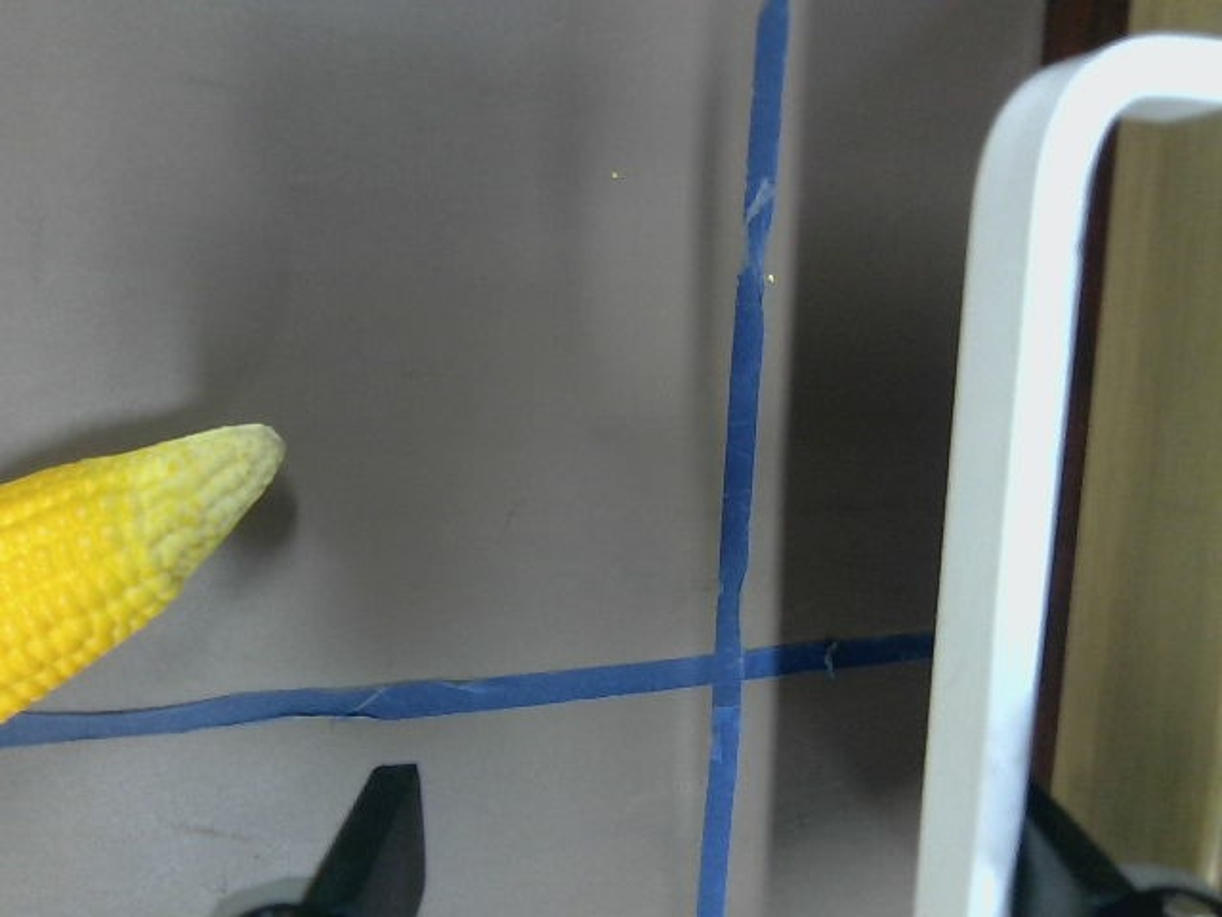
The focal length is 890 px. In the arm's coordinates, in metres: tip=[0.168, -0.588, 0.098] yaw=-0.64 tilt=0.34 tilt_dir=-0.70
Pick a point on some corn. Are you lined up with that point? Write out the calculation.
Corn: pixel (104, 535)
Going straight down, the gripper lands at: (539, 615)
Gap right in the picture ≈ -0.102 m
Gap up in the picture ≈ 0.041 m
Picture right, in the arm's axes = (cos(yaw), sin(yaw)) = (cos(-0.64), sin(-0.64)) = (0.802, -0.597)
Picture up, in the arm's axes = (-sin(yaw), cos(yaw)) = (0.597, 0.802)
Move = gap right × picture right + gap up × picture up = -0.102 × (0.802, -0.597) + 0.041 × (0.597, 0.802) = (-0.057, 0.094) m
Target = tip + move = (0.168, -0.588) + (-0.057, 0.094) = (0.111, -0.494) m
Length of the move = √((-0.057)² + 0.094²) = 0.110 m
Lined up (within 0.02 m)? 0.110 ≥ 0.02, so no
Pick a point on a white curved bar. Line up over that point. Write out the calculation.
White curved bar: pixel (1156, 77)
Going straight down, the gripper lands at: (539, 615)
Gap right in the picture ≈ 0.075 m
Gap up in the picture ≈ 0.119 m
Picture right, in the arm's axes = (cos(yaw), sin(yaw)) = (cos(-0.64), sin(-0.64)) = (0.802, -0.597)
Picture up, in the arm's axes = (-sin(yaw), cos(yaw)) = (0.597, 0.802)
Move = gap right × picture right + gap up × picture up = 0.075 × (0.802, -0.597) + 0.119 × (0.597, 0.802) = (0.131, 0.051) m
Target = tip + move = (0.168, -0.588) + (0.131, 0.051) = (0.299, -0.537) m
Length of the move = √(0.131² + 0.051²) = 0.141 m
Lined up before the move (within 0.02 m)? 0.141 ≥ 0.02, so no
